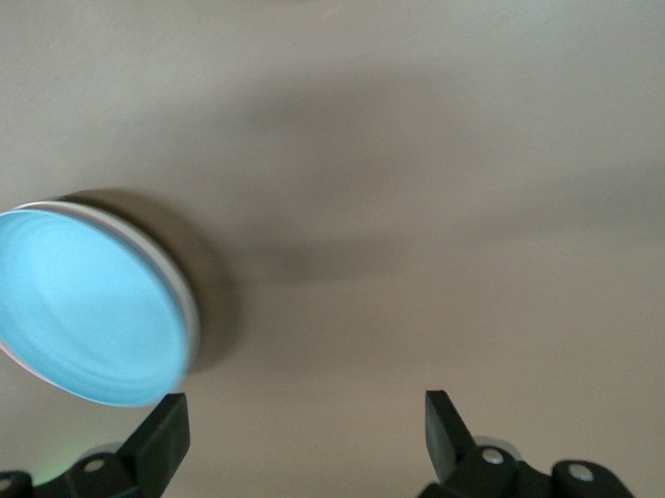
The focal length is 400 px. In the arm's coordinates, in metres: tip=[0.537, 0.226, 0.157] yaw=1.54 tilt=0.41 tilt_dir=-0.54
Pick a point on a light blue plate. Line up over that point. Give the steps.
Light blue plate: at (90, 315)
Going straight down, the gripper lands at: (361, 237)
Gap right in the picture ≈ -0.241 m
Gap up in the picture ≈ -0.087 m
Picture right, in the arm's axes = (cos(yaw), sin(yaw)) = (cos(1.54), sin(1.54)) = (0.031, 1.000)
Picture up, in the arm's axes = (-sin(yaw), cos(yaw)) = (-1.000, 0.031)
Move = gap right × picture right + gap up × picture up = -0.241 × (0.031, 1.000) + (-0.087) × (-1.000, 0.031) = (0.080, -0.244) m
New position = tip + move = (0.537, 0.226) + (0.080, -0.244) = (0.617, -0.018) m
Distance to move = √(0.080² + (-0.244)²) = 0.257 m
Lined up to begin with (within 0.02 m)? 0.257 ≥ 0.02, so no
